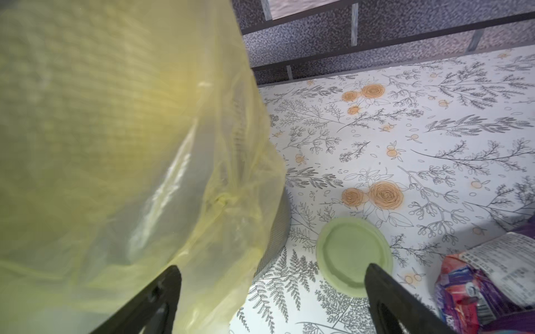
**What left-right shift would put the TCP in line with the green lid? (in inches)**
Right: 3.7 inches.

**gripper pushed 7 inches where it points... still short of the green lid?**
Nope.

